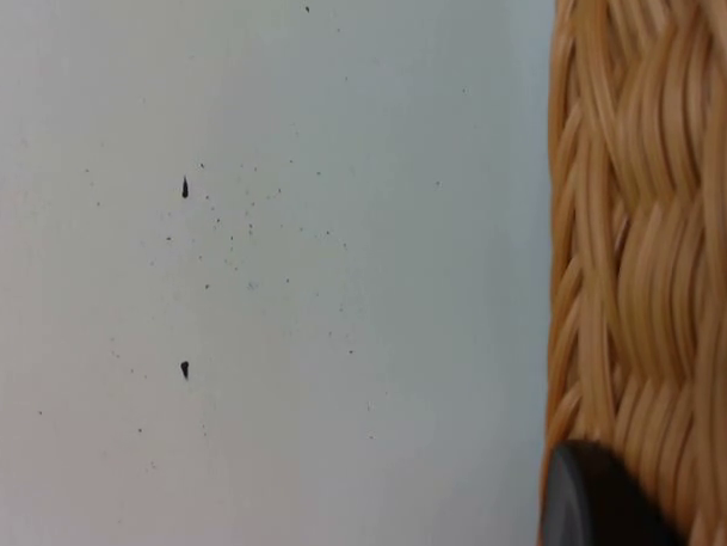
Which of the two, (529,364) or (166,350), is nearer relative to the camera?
(166,350)

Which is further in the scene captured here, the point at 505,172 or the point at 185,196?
the point at 505,172

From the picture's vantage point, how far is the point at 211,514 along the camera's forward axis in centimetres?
22.6

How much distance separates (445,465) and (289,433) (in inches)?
2.58

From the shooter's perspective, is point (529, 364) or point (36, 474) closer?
point (36, 474)

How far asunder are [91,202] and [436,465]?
5.88 inches

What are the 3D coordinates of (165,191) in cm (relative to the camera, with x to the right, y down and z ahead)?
(-6.0, -2.5, 22.3)

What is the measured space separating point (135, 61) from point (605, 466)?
181 mm

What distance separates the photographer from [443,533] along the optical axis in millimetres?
268

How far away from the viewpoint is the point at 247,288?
0.764 feet

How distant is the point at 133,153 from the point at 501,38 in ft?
0.511

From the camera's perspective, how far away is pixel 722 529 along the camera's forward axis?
0.350ft

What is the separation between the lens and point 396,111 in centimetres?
26.6

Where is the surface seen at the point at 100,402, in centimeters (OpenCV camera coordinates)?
(-7.6, 3.7, 21.3)

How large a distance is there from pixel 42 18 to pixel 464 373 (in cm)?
18.3

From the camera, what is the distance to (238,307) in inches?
9.11

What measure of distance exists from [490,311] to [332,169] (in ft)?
0.283

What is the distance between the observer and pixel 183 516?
0.730 ft

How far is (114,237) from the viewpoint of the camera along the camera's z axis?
21.7cm

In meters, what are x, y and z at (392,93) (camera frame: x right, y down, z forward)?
(0.010, -0.065, 0.266)

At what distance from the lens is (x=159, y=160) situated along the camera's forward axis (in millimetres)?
223
